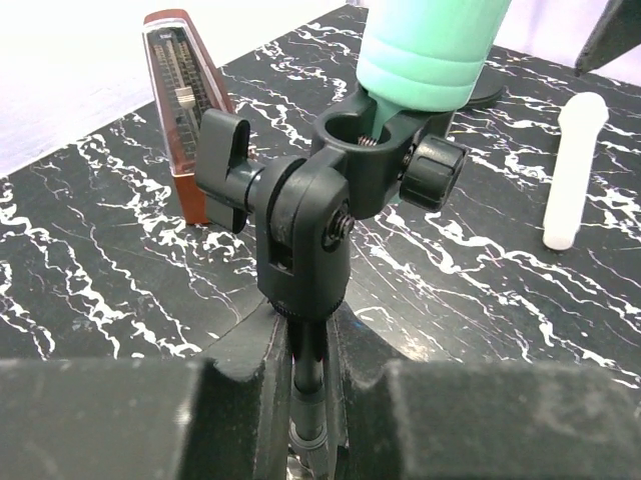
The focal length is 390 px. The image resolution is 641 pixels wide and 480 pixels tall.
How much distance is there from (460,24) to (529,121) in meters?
0.514

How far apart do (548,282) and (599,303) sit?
4.4 centimetres

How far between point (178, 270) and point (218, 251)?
0.045 m

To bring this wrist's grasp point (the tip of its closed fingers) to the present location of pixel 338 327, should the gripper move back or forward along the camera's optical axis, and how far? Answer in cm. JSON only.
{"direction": "back", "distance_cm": 5.2}

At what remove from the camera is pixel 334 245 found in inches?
3.20

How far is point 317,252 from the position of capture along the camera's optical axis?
7.8cm

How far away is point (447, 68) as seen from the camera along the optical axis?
0.090 metres

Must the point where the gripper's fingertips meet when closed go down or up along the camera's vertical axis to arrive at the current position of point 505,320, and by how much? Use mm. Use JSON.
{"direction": "down", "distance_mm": 50}

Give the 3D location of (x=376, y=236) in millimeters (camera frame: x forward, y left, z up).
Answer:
(416, -66, 7)

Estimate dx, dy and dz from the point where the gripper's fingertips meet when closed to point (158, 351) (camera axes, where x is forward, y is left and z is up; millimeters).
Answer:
(204, 138, -80)

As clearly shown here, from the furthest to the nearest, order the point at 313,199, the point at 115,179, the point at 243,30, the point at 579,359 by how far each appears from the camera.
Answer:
the point at 243,30
the point at 115,179
the point at 579,359
the point at 313,199

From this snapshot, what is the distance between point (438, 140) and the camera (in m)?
0.093

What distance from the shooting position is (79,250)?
437 millimetres

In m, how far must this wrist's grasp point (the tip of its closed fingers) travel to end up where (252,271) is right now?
0.258

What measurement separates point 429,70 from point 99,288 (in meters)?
0.407

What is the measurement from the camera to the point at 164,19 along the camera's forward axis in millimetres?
324

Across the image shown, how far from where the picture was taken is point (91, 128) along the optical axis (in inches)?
23.11

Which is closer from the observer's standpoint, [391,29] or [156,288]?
[391,29]

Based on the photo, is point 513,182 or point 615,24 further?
point 513,182

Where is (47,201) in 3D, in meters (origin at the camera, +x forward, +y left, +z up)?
(0.494, 0.338, 0.053)

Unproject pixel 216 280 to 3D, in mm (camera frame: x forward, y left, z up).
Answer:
(397, 97, -38)

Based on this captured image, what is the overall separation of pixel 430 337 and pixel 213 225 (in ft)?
0.851

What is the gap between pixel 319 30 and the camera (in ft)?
2.437

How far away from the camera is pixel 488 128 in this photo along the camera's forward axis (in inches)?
20.26

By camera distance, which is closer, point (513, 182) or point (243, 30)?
point (513, 182)

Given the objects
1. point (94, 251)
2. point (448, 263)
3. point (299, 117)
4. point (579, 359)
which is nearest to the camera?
point (579, 359)

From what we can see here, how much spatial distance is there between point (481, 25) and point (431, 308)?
0.300 metres
